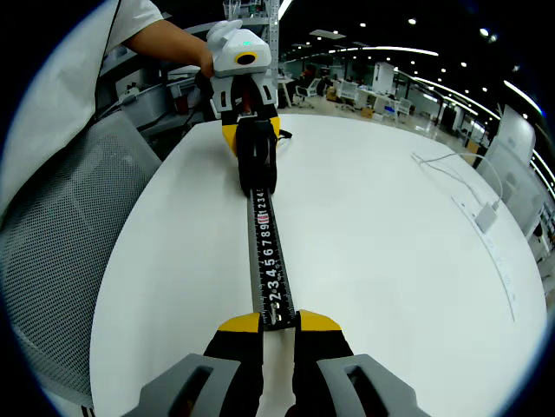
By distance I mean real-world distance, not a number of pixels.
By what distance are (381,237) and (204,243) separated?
18.4 cm

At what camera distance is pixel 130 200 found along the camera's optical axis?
23.4 centimetres

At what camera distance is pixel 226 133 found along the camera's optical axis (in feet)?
0.744

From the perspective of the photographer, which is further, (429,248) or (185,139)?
(185,139)

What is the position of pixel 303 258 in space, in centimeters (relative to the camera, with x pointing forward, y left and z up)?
(16.0, -2.1, -3.3)

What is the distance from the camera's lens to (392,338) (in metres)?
0.107

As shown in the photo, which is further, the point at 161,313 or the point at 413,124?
the point at 413,124

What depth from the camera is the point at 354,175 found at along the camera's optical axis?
25.5 centimetres

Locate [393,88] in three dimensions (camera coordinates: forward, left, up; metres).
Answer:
(3.364, -3.147, 3.678)

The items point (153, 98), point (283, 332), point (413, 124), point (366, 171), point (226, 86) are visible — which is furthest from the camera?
point (413, 124)

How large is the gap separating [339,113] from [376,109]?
3.499 ft

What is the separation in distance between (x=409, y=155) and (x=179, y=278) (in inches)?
19.81

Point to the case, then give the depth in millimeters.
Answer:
(257, 150), 189 millimeters

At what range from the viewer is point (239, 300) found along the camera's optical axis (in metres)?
0.132

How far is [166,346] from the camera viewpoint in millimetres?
98

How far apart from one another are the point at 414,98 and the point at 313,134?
18.552ft

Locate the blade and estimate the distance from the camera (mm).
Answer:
(268, 269), 139 mm

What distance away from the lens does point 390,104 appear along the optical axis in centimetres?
296.5

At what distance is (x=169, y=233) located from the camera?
0.172 meters
